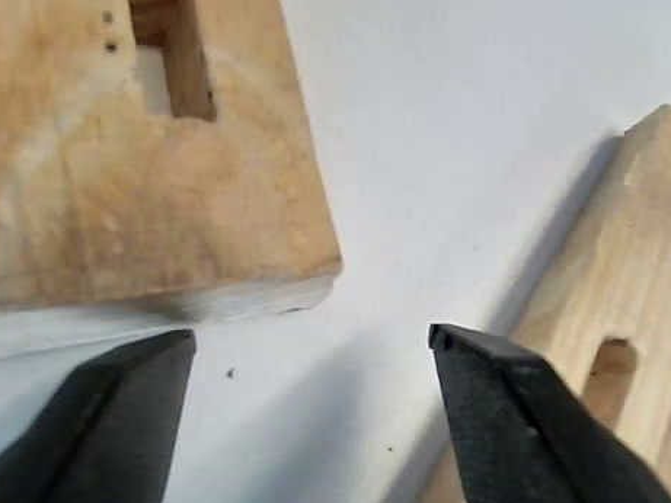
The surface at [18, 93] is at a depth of 7.9 centimetres.
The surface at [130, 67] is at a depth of 8.9 centimetres.
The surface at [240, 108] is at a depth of 9.6 centimetres.
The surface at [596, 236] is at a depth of 13.5 centimetres.
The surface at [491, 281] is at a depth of 14.1 centimetres.
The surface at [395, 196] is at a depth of 13.9 centimetres.
